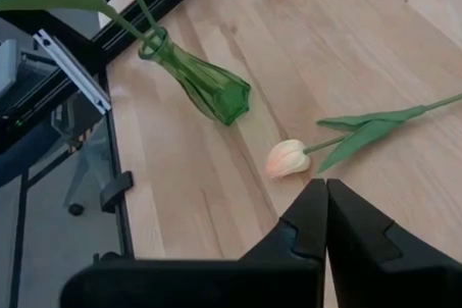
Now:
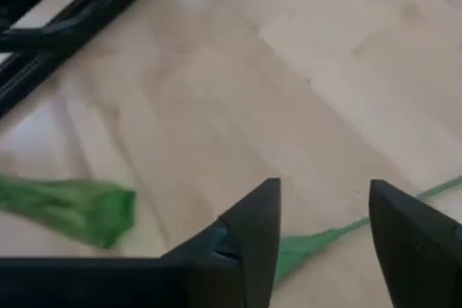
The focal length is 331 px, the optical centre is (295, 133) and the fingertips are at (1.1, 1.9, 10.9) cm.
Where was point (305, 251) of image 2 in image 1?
[396, 119]
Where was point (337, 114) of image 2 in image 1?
[430, 26]
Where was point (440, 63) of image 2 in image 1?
out of view
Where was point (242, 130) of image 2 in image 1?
[343, 40]
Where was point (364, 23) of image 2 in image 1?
out of view
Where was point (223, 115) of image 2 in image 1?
[327, 29]
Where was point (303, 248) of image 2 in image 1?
[394, 117]
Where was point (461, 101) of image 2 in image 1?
out of view
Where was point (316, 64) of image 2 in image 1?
out of view
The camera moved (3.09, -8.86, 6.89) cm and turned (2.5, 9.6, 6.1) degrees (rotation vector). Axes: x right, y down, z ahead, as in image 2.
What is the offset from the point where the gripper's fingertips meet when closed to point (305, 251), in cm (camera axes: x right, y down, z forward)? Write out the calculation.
Match in image 1: (396, 119)
Lens distortion: small
With the camera's turn undone = (396, 119) rotated by (-2.5, -9.6, -6.1) degrees = (337, 126)
Parallax in y = 126 - 251 = -125 px
Pixels from centre = 126 - 133 = -7 px
Depth = (focal length × move down - pixels from centre × move ahead) / parallax = (331 × (-8.86) - (-7) × 6.89) / (-125) = (-2932.66 - (-48.23)) / (-125) = -2884.43 / (-125) = 23.1 cm
Right of the camera = (x - centre x) × depth / focal length = (305 - 295) × 23.1 / 331 = 0.7 cm
Down from the camera = (y - centre y) × depth / focal length = (251 - 133) × 23.1 / 331 = 8.2 cm
From the fingertips = (right, down, depth) - fingertips = (0.7, 8.2, 23.1) - (1.1, 1.9, 10.9) = (-0.4, 6.3, 12.2) cm
If I closed now, would that point be between the fingertips? no
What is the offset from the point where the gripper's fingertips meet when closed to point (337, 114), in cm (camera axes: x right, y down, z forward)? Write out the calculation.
Match in image 1: (430, 26)
Lens distortion: small
With the camera's turn undone = (430, 26) rotated by (-2.5, -9.6, -6.1) degrees = (357, 36)
Parallax in y = 36 - 114 = -78 px
Pixels from centre = 36 - 133 = -97 px
Depth = (focal length × move down - pixels from centre × move ahead) / parallax = (331 × (-8.86) - (-97) × 6.89) / (-78) = (-2932.66 - (-668.33)) / (-78) = -2264.33 / (-78) = 29.0 cm
Right of the camera = (x - centre x) × depth / focal length = (337 - 295) × 29.0 / 331 = 3.7 cm
Down from the camera = (y - centre y) × depth / focal length = (114 - 133) × 29.0 / 331 = -1.7 cm
From the fingertips = (right, down, depth) - fingertips = (3.7, -1.7, 29.0) - (1.1, 1.9, 10.9) = (2.6, -3.6, 18.1) cm
If I closed now, would that point be between the fingertips? no
